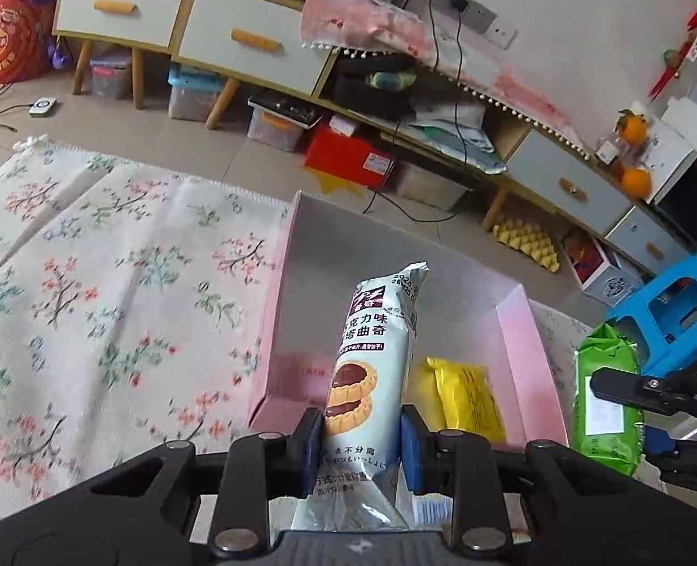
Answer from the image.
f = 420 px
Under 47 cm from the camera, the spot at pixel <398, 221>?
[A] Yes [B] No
B
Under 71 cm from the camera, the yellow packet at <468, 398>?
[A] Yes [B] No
A
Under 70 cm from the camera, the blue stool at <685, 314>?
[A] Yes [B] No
B
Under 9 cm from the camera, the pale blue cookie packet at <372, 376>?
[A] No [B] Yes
A
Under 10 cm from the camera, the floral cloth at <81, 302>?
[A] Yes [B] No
B
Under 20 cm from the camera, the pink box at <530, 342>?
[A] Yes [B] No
B
